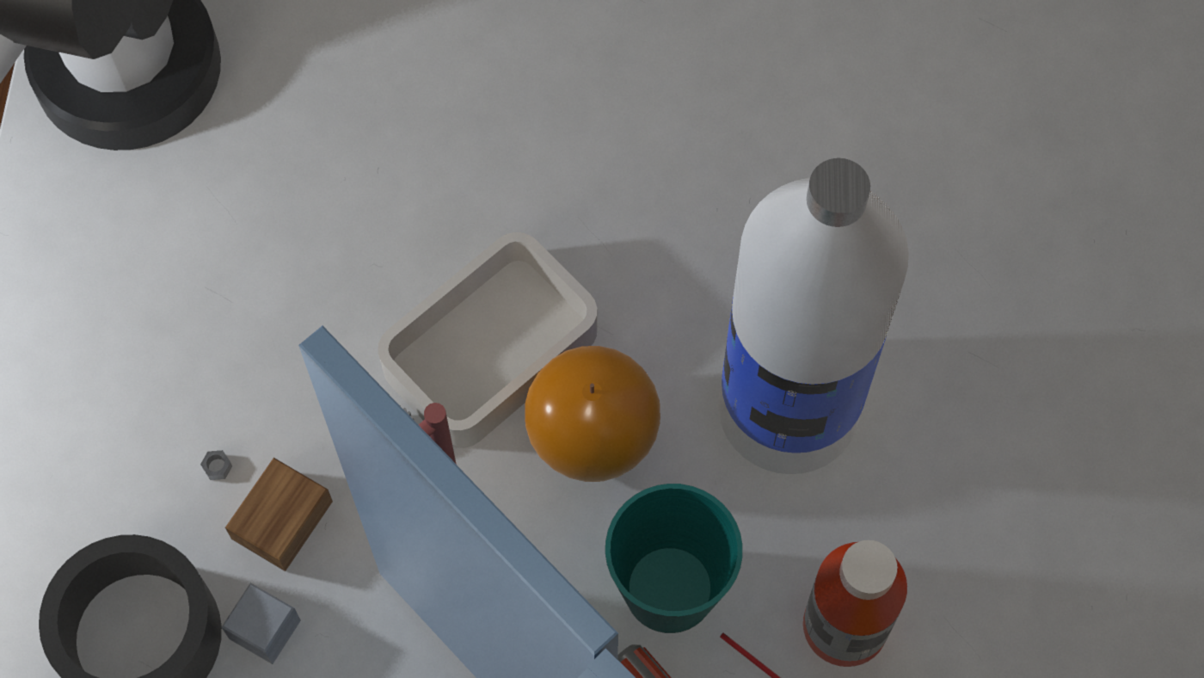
**Need the farther of the nut seen at (211, 458) and the bottle seen at (809, 317) from the camera.
A. the nut
B. the bottle**
A. the nut

**Estimate the camera's range to the tray seen at (488, 335).
A. 2.1 meters
B. 3.4 meters
C. 1.3 meters
D. 0.8 meters**
C. 1.3 meters

**i need the depth for the block seen at (261, 623)
A. 1.8 meters
B. 0.8 meters
C. 1.2 meters
D. 0.6 meters**
C. 1.2 meters

**what is distance of the point at (1110, 565) to the camera
A. 5.7 meters
B. 1.3 meters
C. 2.7 meters**
B. 1.3 meters

**Please determine how far apart the bottle seen at (809, 317) and the tray seen at (488, 335) are.
A. 0.6 meters
B. 0.3 meters
C. 1.1 meters
D. 0.2 meters**
B. 0.3 meters

**Which is closer to the camera if you compare the point at (871, 570) and the point at (39, 78)?
A. the point at (871, 570)
B. the point at (39, 78)**
A. the point at (871, 570)

**What distance separates the point at (46, 318) from the camera?
A. 1.3 meters
B. 0.3 meters
C. 0.7 meters
D. 0.2 meters**
A. 1.3 meters

